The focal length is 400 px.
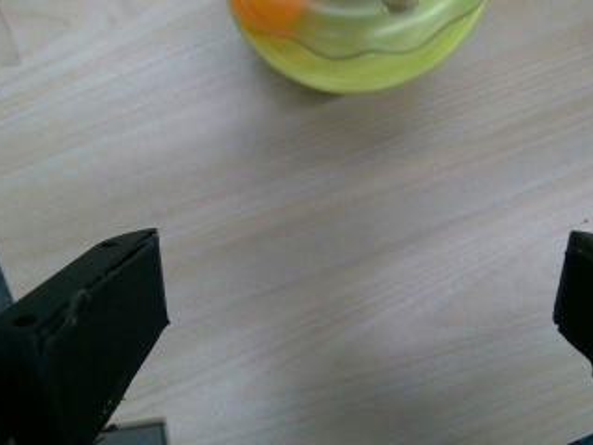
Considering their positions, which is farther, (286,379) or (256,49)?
(286,379)

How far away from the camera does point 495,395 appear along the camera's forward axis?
163 mm

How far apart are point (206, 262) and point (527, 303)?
135 mm

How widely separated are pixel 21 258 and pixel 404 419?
17.1 centimetres

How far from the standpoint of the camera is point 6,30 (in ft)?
0.560

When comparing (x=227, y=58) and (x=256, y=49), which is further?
(x=227, y=58)

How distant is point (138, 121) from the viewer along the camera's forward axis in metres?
0.169

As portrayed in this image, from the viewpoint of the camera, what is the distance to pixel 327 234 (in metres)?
0.166

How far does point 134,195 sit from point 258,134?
5.7 cm

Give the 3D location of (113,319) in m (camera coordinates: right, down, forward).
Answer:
(-0.033, 0.018, 0.076)

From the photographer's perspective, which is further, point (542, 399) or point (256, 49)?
point (542, 399)

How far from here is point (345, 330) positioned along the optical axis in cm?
16.5

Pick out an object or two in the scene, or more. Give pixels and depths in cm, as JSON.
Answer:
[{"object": "round yellow-green toy", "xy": [356, 43], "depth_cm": 11.4}]

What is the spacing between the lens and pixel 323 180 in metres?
0.166

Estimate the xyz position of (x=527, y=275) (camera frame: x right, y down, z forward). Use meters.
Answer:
(0.097, 0.022, 0.163)

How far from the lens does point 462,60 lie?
0.164m

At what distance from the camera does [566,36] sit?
0.163 m

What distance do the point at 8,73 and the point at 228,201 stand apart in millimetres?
104
